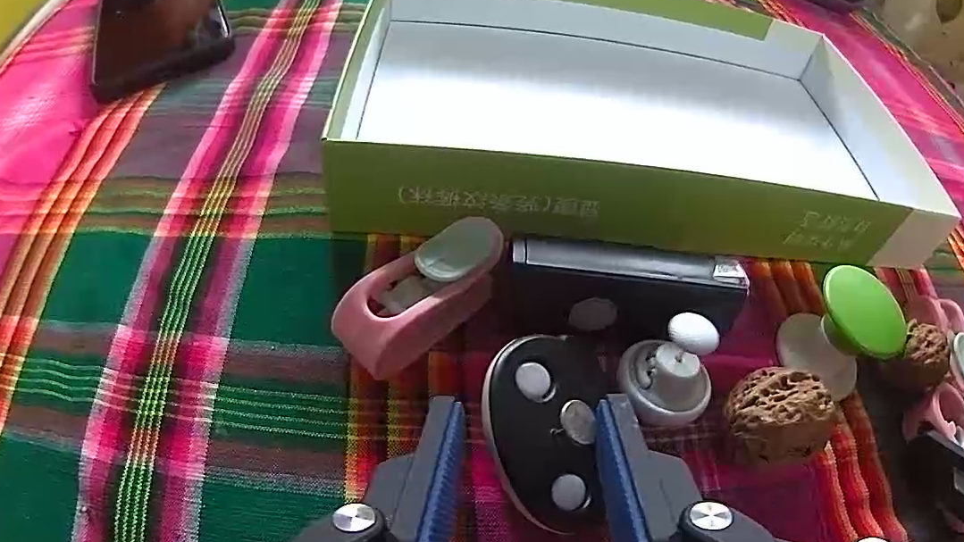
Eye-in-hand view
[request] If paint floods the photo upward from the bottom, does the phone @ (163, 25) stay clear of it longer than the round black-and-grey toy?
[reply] yes
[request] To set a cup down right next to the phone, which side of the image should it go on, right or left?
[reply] left
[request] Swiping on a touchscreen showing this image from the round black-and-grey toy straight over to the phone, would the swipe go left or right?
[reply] left
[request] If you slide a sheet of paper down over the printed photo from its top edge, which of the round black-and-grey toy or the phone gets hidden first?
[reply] the phone
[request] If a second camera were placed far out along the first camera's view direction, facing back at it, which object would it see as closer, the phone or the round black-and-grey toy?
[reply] the phone
